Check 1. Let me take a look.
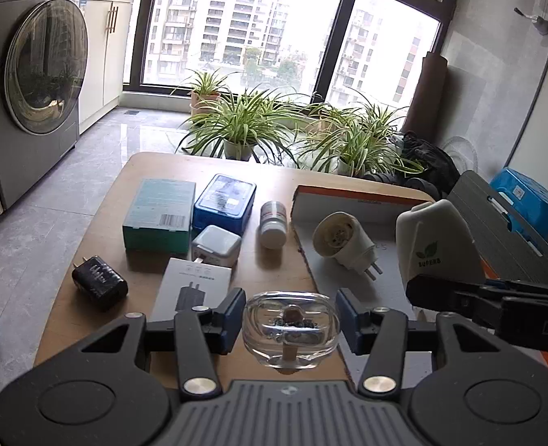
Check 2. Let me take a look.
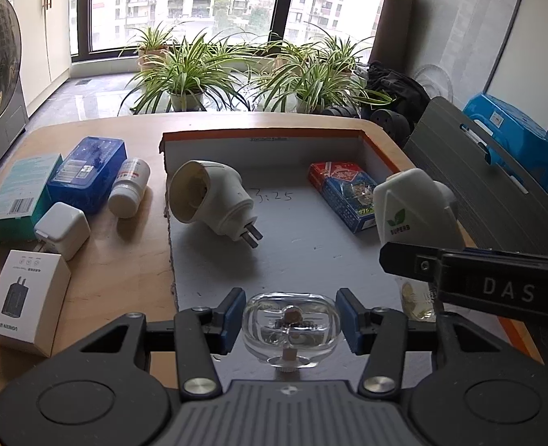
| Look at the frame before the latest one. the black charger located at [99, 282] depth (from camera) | 0.226 meters |
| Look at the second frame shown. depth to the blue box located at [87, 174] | 0.246 meters |
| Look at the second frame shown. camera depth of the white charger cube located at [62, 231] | 0.202 meters |
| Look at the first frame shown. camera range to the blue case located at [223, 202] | 0.339 meters |
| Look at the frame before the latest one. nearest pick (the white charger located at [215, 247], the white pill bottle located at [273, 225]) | the white charger |
